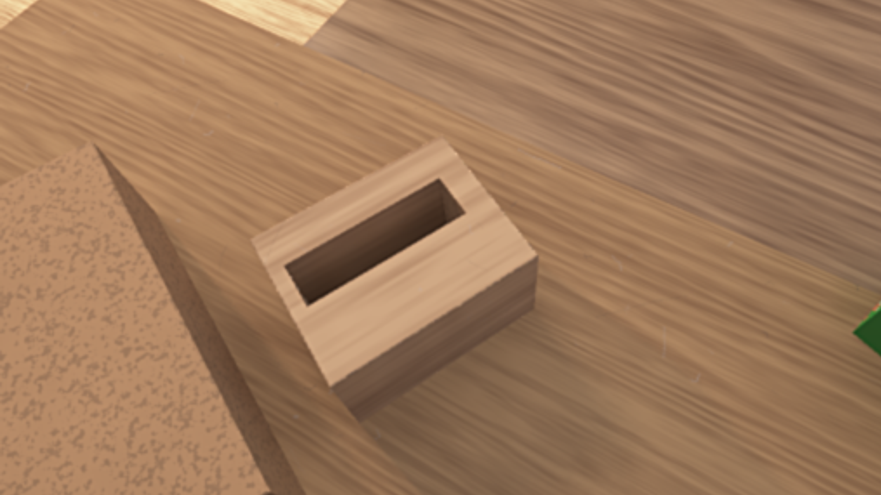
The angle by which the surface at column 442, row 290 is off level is 0°.
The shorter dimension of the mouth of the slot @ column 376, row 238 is 2.2 centimeters.
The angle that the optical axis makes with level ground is 62°.
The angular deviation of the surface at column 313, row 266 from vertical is 0°.
